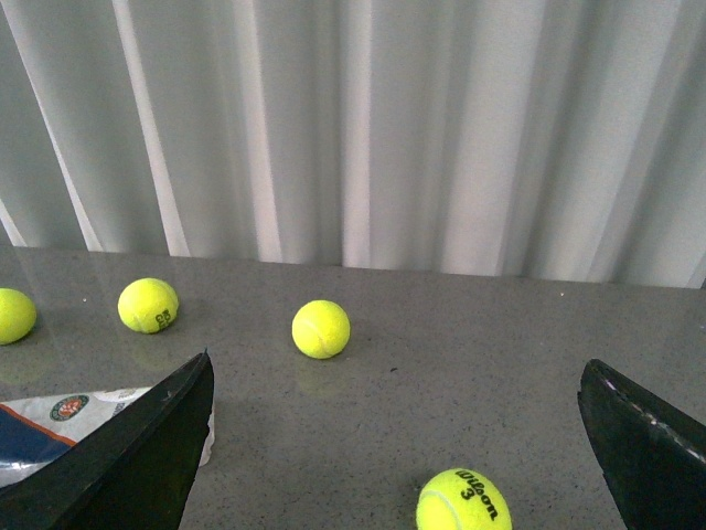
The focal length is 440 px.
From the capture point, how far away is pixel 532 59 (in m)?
0.530

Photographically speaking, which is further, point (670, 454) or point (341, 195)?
point (341, 195)

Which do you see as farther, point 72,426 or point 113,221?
point 113,221

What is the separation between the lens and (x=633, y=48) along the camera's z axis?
20.69 inches

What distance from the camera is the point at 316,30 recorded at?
0.565 m

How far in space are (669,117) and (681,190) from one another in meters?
0.111

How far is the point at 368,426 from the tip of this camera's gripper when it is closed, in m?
0.364

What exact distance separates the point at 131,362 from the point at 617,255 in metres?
0.724

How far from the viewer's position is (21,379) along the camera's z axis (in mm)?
489

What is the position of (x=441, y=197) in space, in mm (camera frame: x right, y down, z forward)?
(135, -112, 674)

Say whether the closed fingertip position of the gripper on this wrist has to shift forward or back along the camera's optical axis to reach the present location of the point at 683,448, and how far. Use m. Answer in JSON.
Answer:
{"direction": "back", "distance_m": 0.029}

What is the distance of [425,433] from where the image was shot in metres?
0.432

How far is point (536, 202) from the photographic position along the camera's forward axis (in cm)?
67.7

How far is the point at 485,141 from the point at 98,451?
608 mm

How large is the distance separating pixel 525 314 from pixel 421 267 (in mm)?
197

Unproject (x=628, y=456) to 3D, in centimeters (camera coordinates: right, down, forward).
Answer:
(5.3, 3.6, 8.4)

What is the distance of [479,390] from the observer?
0.484 metres

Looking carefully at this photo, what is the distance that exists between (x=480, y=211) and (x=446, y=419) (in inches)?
12.97

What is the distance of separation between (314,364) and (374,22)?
0.415 meters

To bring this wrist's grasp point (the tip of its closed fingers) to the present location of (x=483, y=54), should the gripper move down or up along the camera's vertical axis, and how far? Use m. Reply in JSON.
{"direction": "up", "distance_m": 0.292}

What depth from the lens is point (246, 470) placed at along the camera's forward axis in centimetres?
39.4

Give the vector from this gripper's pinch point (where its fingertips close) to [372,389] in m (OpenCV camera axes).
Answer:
(0.013, 0.108, 0.384)

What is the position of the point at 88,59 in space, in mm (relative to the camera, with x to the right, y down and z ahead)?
(-366, -292, 600)

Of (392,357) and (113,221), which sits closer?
(392,357)

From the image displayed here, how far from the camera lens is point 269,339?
557mm

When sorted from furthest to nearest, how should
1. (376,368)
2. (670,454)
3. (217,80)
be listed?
(217,80) → (376,368) → (670,454)

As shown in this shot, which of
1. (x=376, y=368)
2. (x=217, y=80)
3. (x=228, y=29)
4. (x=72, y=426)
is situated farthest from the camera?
(x=217, y=80)
